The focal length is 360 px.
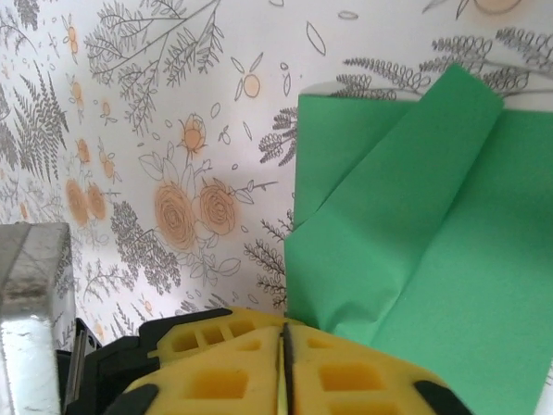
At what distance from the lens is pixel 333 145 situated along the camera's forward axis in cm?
13.0

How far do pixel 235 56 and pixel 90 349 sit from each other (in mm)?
141

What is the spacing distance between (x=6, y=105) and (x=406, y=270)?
0.43m

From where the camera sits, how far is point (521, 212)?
0.10m

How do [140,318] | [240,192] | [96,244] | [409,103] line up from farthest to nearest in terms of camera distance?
[96,244]
[140,318]
[240,192]
[409,103]

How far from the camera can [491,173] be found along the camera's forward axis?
99 millimetres

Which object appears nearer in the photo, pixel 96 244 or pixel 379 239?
pixel 379 239

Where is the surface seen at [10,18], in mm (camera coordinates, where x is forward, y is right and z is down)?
(304, -226, -161)

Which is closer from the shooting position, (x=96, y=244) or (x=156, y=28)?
(x=156, y=28)

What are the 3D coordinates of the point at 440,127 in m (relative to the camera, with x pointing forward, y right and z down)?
(0.098, 0.045, -0.022)

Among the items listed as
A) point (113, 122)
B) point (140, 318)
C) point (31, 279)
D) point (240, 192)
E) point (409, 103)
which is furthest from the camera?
point (140, 318)

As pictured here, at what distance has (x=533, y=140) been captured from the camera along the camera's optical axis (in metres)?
0.09

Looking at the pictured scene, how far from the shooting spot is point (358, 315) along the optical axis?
136 millimetres

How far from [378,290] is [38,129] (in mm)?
337

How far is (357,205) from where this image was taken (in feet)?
0.40

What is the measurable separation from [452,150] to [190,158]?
0.426ft

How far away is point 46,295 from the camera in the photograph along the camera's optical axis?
85 millimetres

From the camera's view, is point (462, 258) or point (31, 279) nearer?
point (31, 279)

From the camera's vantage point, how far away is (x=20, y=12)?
11.35 inches

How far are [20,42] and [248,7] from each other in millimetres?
270

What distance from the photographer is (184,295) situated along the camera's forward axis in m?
0.23

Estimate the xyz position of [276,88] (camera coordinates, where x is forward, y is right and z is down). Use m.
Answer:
(0.141, 0.000, -0.046)

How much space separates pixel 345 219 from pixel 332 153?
0.96 inches
